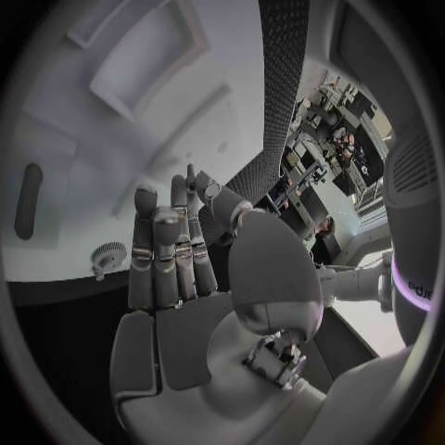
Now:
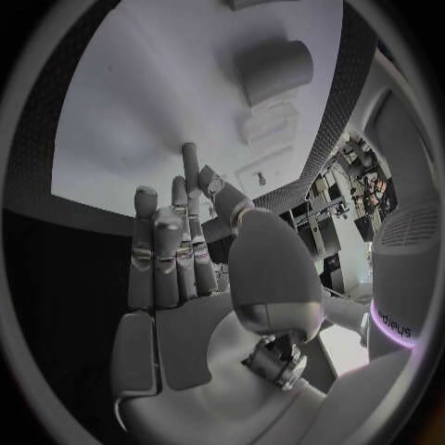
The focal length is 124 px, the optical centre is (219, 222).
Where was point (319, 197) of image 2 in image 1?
[293, 171]
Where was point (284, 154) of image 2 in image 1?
[226, 128]
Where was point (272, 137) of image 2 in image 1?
[191, 107]
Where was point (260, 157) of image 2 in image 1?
[187, 145]
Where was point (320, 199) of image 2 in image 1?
[295, 173]
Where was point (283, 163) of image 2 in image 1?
[231, 142]
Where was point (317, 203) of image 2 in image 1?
[293, 177]
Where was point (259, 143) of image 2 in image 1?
[174, 124]
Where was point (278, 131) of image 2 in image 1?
[197, 93]
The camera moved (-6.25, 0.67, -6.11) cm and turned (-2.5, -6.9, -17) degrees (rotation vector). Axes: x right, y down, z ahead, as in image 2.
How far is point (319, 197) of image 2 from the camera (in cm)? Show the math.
Match in image 1: (293, 171)
Lens distortion: too large to triangulate
Depth by eye ≈ 112.7 cm
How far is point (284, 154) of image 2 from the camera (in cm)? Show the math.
Match in image 1: (226, 128)
Lens distortion: too large to triangulate
Depth by eye ≈ 18.9 cm
